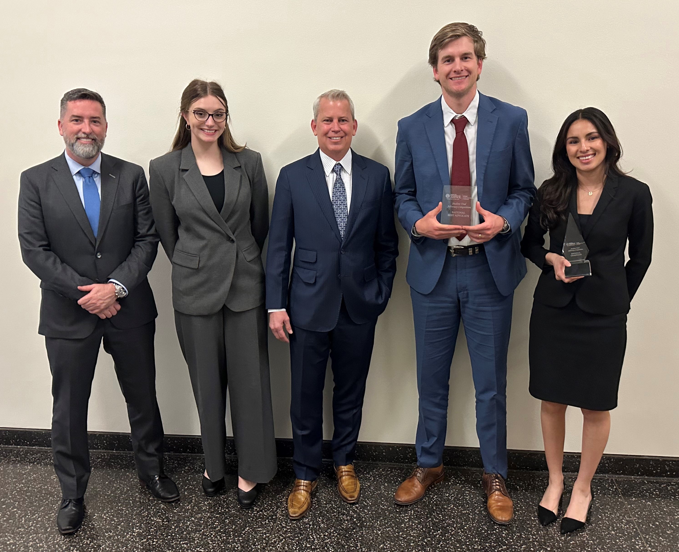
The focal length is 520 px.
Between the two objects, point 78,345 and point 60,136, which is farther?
point 60,136

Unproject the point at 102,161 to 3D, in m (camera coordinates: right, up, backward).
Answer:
(-1.07, 0.51, -2.32)

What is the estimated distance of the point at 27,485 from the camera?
2.69 m

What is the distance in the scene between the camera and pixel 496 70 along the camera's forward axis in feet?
7.86

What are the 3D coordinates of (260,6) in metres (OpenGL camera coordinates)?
(-0.38, 1.28, -2.45)

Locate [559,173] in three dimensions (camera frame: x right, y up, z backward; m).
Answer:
(0.92, 0.43, -2.17)

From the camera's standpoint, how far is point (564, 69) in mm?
2361

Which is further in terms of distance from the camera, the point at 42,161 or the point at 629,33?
the point at 42,161

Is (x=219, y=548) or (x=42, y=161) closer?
(x=219, y=548)

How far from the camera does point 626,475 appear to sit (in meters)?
2.69

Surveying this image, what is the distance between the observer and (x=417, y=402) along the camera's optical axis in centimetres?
279

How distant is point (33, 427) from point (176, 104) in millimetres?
2071

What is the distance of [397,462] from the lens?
9.29ft

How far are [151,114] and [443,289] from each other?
5.55 ft

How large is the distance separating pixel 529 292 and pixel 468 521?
3.69 feet

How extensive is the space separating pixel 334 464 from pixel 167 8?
7.98ft

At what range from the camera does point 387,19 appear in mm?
2406

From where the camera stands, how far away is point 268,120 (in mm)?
2561

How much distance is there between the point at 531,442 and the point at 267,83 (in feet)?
7.51

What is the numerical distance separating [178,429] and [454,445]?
155cm

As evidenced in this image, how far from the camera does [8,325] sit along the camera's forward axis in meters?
2.94
